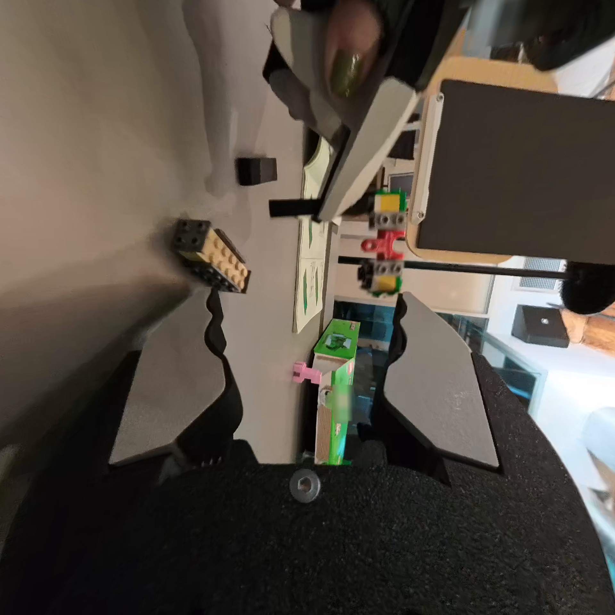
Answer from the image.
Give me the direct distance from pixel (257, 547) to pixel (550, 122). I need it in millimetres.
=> Straight-line distance, pixel (257, 547) to pixel (550, 122): 721 millimetres.
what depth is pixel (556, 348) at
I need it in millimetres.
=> Pixel (556, 348) appears at a camera distance of 3082 millimetres.
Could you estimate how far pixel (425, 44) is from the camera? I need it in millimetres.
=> The distance from the camera to pixel (425, 44) is 86 millimetres.
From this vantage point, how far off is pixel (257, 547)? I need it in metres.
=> Along the camera's viewing axis, pixel (257, 547) is 0.042 metres out.
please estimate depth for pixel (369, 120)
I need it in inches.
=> In camera coordinates, pixel (369, 120) has a depth of 3.8 inches.
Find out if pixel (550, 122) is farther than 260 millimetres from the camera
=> Yep
